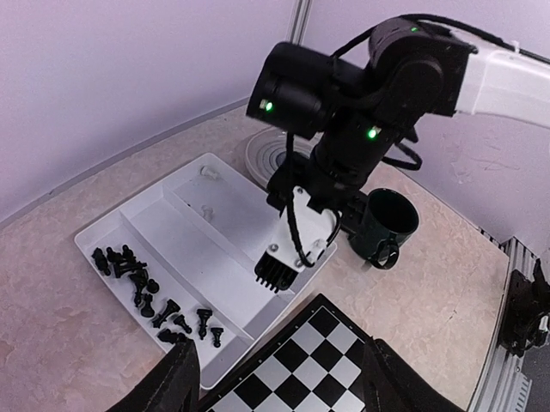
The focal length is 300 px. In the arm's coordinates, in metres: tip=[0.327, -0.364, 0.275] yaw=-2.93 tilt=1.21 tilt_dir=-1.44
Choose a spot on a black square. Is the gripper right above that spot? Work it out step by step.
Black square: pixel (253, 390)
Going straight down, the gripper lands at: (233, 410)
Gap right in the picture ≈ 0.020 m
Gap up in the picture ≈ 0.023 m
Picture right, in the arm's axes = (cos(yaw), sin(yaw)) = (cos(-2.93), sin(-2.93)) = (-0.978, -0.210)
Picture up, in the arm's axes = (-sin(yaw), cos(yaw)) = (0.210, -0.978)
Move = gap right × picture right + gap up × picture up = 0.020 × (-0.978, -0.210) + 0.023 × (0.210, -0.978) = (-0.015, -0.027) m
New position = tip + move = (0.327, -0.364) + (-0.015, -0.027) = (0.312, -0.391) m
Length of the move = √((-0.015)² + (-0.027)²) = 0.031 m
Lined up (within 0.02 m)? 0.031 ≥ 0.02, so no
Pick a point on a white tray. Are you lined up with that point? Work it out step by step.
White tray: pixel (201, 261)
Going straight down, the gripper lands at: (233, 410)
Gap right in the picture ≈ -0.053 m
Gap up in the picture ≈ 0.196 m
Picture right, in the arm's axes = (cos(yaw), sin(yaw)) = (cos(-2.93), sin(-2.93)) = (-0.978, -0.210)
Picture up, in the arm's axes = (-sin(yaw), cos(yaw)) = (0.210, -0.978)
Move = gap right × picture right + gap up × picture up = -0.053 × (-0.978, -0.210) + 0.196 × (0.210, -0.978) = (0.093, -0.181) m
New position = tip + move = (0.327, -0.364) + (0.093, -0.181) = (0.420, -0.545) m
Length of the move = √(0.093² + (-0.181)²) = 0.203 m
Lined up (within 0.02 m)? 0.203 ≥ 0.02, so no
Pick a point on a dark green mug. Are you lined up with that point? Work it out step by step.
Dark green mug: pixel (390, 216)
Going straight down, the gripper lands at: (233, 410)
Gap right in the picture ≈ 0.231 m
Gap up in the picture ≈ 0.275 m
Picture right, in the arm's axes = (cos(yaw), sin(yaw)) = (cos(-2.93), sin(-2.93)) = (-0.978, -0.210)
Picture up, in the arm's axes = (-sin(yaw), cos(yaw)) = (0.210, -0.978)
Move = gap right × picture right + gap up × picture up = 0.231 × (-0.978, -0.210) + 0.275 × (0.210, -0.978) = (-0.168, -0.317) m
New position = tip + move = (0.327, -0.364) + (-0.168, -0.317) = (0.159, -0.681) m
Length of the move = √((-0.168)² + (-0.317)²) = 0.359 m
Lined up (within 0.02 m)? 0.359 ≥ 0.02, so no
